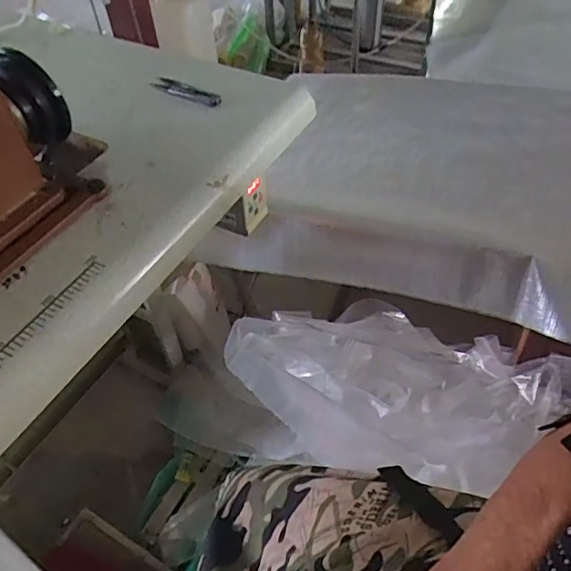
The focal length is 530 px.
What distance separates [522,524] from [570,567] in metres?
0.051

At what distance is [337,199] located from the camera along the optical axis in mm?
824

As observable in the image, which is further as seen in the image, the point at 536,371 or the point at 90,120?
the point at 536,371

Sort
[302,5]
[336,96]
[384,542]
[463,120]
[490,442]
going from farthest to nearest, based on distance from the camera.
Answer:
[302,5] → [336,96] → [463,120] → [490,442] → [384,542]

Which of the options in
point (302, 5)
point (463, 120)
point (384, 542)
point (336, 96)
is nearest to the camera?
point (384, 542)

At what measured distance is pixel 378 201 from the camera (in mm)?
791

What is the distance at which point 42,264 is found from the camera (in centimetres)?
45.4

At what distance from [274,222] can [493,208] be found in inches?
13.18

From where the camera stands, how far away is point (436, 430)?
2.611ft

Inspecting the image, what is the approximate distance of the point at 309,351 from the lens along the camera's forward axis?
3.061 ft

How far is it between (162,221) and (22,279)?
0.128 meters

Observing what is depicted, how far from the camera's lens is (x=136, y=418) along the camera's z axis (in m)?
1.135

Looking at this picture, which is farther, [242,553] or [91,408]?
[91,408]

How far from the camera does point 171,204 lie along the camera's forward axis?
0.500 meters

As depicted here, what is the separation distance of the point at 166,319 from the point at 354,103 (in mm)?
555

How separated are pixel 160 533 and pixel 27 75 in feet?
2.621

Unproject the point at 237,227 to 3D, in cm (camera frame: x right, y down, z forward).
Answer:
(-6.6, -8.0, 74.1)

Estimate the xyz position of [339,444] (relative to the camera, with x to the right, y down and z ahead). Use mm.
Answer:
(80, 235, 788)

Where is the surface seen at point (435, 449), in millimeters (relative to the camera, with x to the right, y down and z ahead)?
(216, 236, 770)

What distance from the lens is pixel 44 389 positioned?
398 millimetres

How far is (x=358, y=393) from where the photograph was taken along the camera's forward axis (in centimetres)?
84.6

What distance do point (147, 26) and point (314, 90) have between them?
0.944 m

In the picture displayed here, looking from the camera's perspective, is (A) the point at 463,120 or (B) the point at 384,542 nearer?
(B) the point at 384,542
